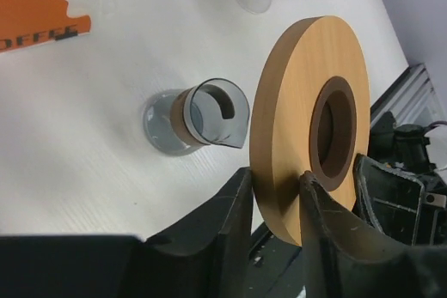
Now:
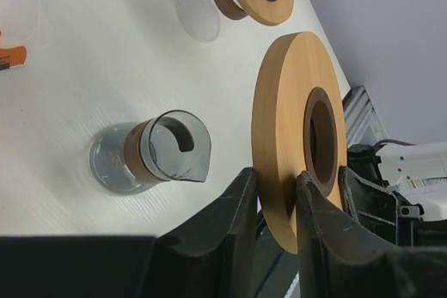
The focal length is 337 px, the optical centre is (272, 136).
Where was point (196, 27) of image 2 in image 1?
out of view
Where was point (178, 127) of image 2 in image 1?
[220, 94]
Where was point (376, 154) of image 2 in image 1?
[426, 135]
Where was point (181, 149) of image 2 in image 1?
[224, 116]
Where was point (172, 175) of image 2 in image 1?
[213, 140]
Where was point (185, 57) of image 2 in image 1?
[235, 28]
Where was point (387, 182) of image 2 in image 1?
[434, 165]
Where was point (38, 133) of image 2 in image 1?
[100, 95]
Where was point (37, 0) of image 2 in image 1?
out of view
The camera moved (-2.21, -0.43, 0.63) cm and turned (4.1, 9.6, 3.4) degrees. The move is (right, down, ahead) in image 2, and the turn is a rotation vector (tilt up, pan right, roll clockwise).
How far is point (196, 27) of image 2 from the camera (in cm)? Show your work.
Match in image 1: out of view, so can't triangulate
Depth ≈ 53.8 cm
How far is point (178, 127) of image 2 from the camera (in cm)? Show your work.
Match in image 1: (220, 94)
Lens distortion: small
With the camera's turn undone = (220, 94) rotated by (-4.1, -9.6, -3.4) degrees = (159, 122)
Shift in x = 159 - 178 = -19 px
Pixels from centre = 159 - 272 = -113 px
Depth = (focal length × move right - pixels from centre × move ahead) / shift = (337 × (-2.21) - (-113) × 0.63) / (-19) = (-744.77 - (-71.19)) / (-19) = -673.58 / (-19) = 35.5 cm
